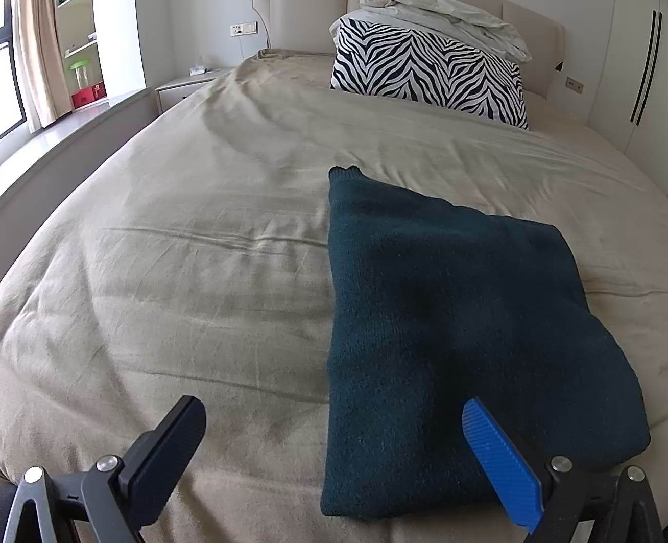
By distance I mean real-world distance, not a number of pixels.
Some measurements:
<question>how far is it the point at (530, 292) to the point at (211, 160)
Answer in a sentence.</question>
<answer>The real-world distance between the point at (530, 292) and the point at (211, 160) is approximately 41.0 centimetres.</answer>
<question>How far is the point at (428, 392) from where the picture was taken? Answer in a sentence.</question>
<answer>The estimated depth of the point at (428, 392) from the camera is 14.8 centimetres.</answer>
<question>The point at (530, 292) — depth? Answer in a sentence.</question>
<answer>The distance from the camera to the point at (530, 292) is 21.0 centimetres.</answer>
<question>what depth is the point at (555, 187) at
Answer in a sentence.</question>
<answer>Along the camera's viewing axis, the point at (555, 187) is 44.8 centimetres out.</answer>
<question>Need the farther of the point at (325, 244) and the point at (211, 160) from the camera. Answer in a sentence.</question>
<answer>Between the point at (325, 244) and the point at (211, 160), the greater distance from the camera belongs to the point at (211, 160).</answer>
